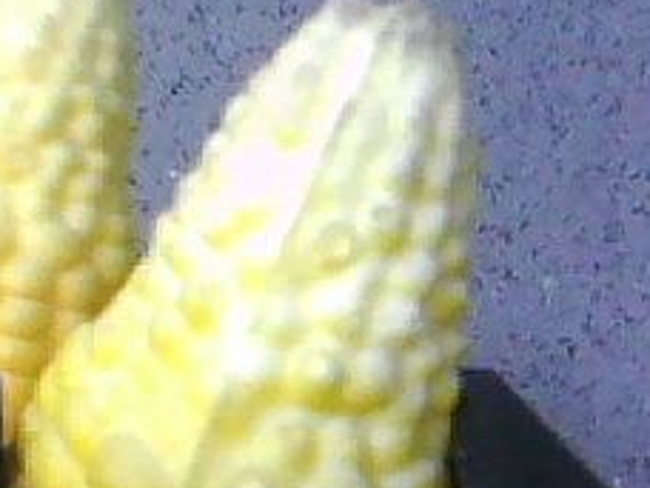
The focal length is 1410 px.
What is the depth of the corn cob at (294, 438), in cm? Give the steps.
Real span: about 3.1 cm
Opposite edges: (27, 408), (444, 455)
Span in the image = sqrt((444 - 27)^2 + (455 - 408)^2) = 420 px
Depth = focal length * real span / span in the image = 1410 * 3.1 / 420 = 10.4 cm
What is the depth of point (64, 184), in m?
0.16
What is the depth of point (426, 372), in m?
0.10
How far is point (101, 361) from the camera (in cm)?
10.6
